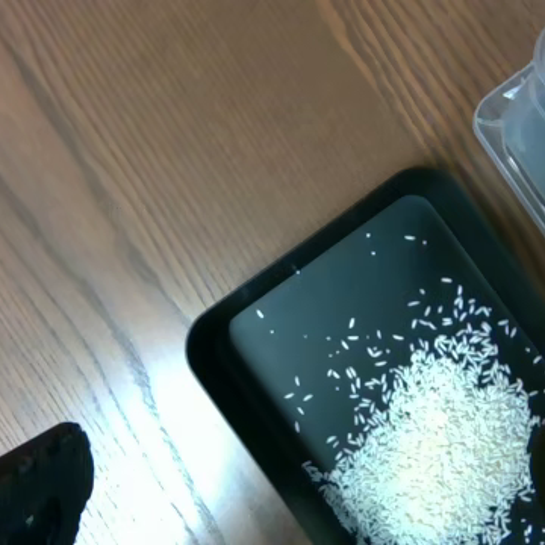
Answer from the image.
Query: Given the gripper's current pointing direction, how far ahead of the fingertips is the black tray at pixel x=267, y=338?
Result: About 202 mm.
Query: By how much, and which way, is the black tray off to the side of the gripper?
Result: Left: 25 mm.
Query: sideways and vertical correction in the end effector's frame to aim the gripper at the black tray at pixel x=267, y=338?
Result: Left: 25 mm, down: 109 mm.
